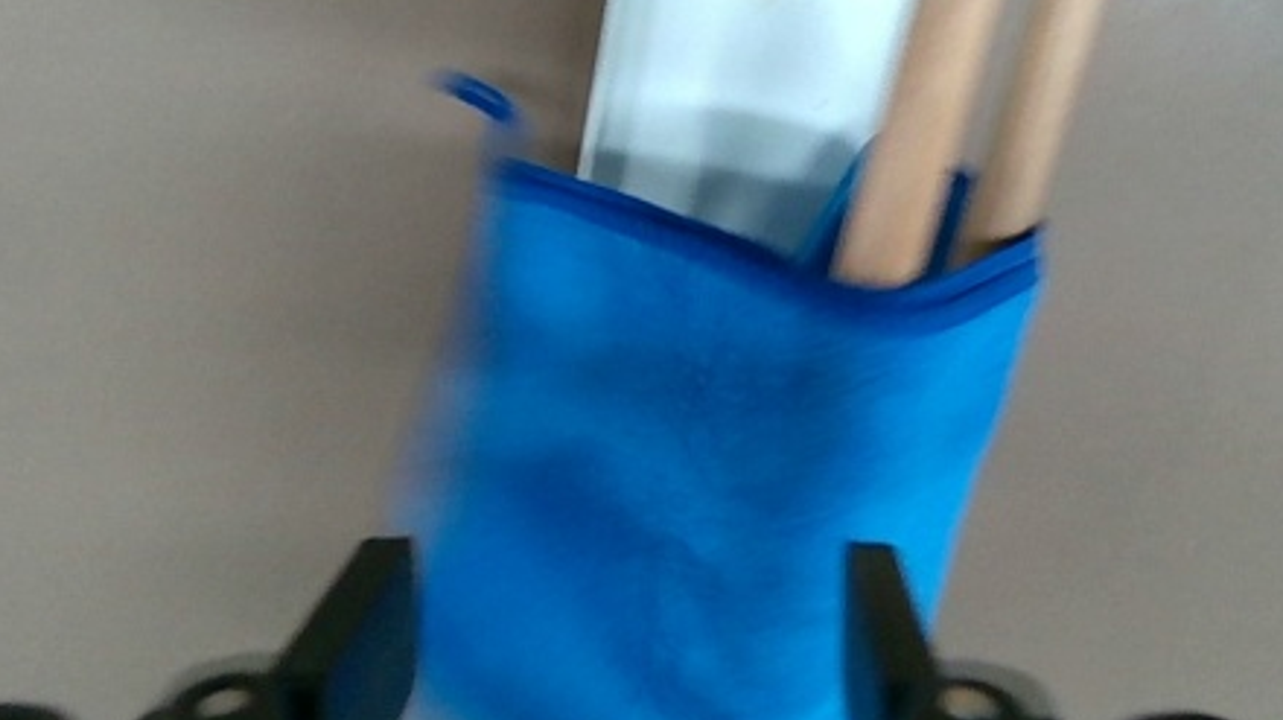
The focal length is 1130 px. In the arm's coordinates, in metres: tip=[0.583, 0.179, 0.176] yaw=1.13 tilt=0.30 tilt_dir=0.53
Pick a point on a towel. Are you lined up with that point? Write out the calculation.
Towel: pixel (718, 497)
Spot straight below the gripper: (559, 433)
Gap right in the image ≈ 0.027 m
Gap up in the image ≈ -0.006 m
Image right, in the arm's axes = (cos(yaw), sin(yaw)) = (cos(1.13), sin(1.13)) = (0.427, 0.904)
Image up, in the arm's axes = (-sin(yaw), cos(yaw)) = (-0.904, 0.427)
Move = gap right × image right + gap up × image up = 0.027 × (0.427, 0.904) + (-0.006) × (-0.904, 0.427) = (0.017, 0.022) m
Target = tip + move = (0.583, 0.179) + (0.017, 0.022) = (0.600, 0.201) m
Distance to move = √(0.017² + 0.022²) = 0.028 m
Lined up (within 0.02 m)? 0.028 ≥ 0.02, so no
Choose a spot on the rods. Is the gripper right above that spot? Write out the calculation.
Rods: pixel (937, 88)
Spot straight below the gripper: (559, 433)
Gap right in the image ≈ 0.069 m
Gap up in the image ≈ 0.071 m
Image right, in the arm's axes = (cos(yaw), sin(yaw)) = (cos(1.13), sin(1.13)) = (0.427, 0.904)
Image up, in the arm's axes = (-sin(yaw), cos(yaw)) = (-0.904, 0.427)
Move = gap right × image right + gap up × image up = 0.069 × (0.427, 0.904) + 0.071 × (-0.904, 0.427) = (-0.035, 0.093) m
Target = tip + move = (0.583, 0.179) + (-0.035, 0.093) = (0.548, 0.272) m
Distance to move = √((-0.035)² + 0.093²) = 0.099 m
Lined up (within 0.02 m)? 0.099 ≥ 0.02, so no
